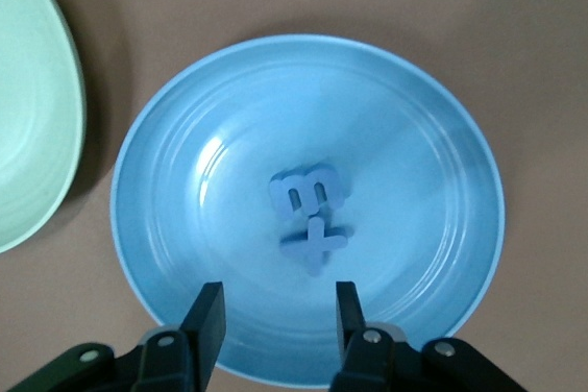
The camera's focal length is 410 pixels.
What is the two-direction offset between the gripper axis and the plate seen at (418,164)? Tell me briefly.
=> Approximately 6.9 centimeters right and 4.9 centimeters up.
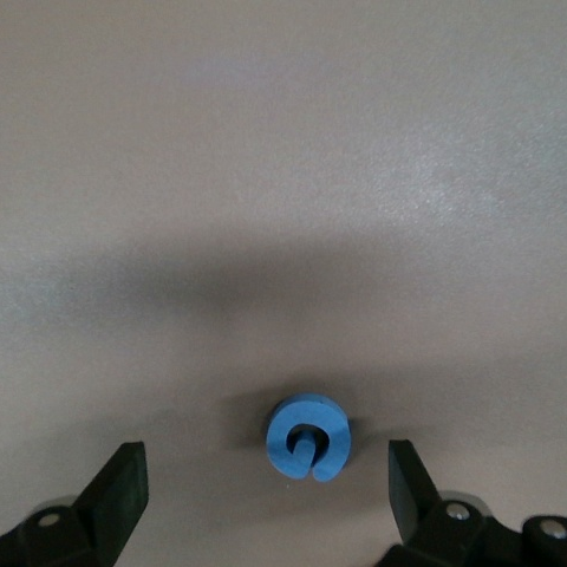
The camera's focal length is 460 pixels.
What is the two-direction offset between the gripper axis and the blue letter? Tell me briefly.
=> Approximately 1.6 centimeters right and 0.1 centimeters up.
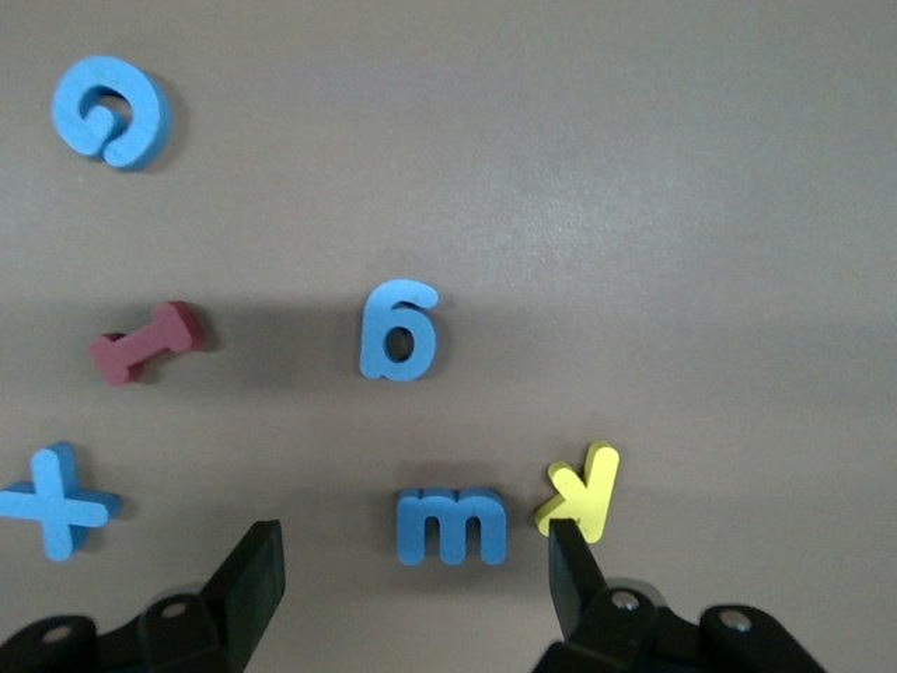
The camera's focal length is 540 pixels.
What is the two-direction offset between the gripper axis and the yellow letter? Tell me briefly.
=> Approximately 5.4 centimeters right and 0.8 centimeters up.
